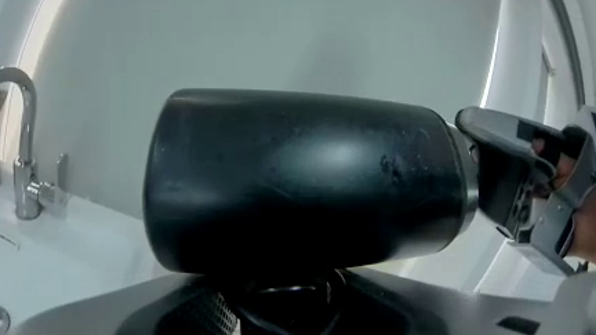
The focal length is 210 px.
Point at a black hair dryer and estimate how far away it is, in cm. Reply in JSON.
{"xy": [302, 177], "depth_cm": 7.1}
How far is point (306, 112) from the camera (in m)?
0.080
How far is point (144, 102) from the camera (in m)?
0.457
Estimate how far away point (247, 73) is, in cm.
50.3
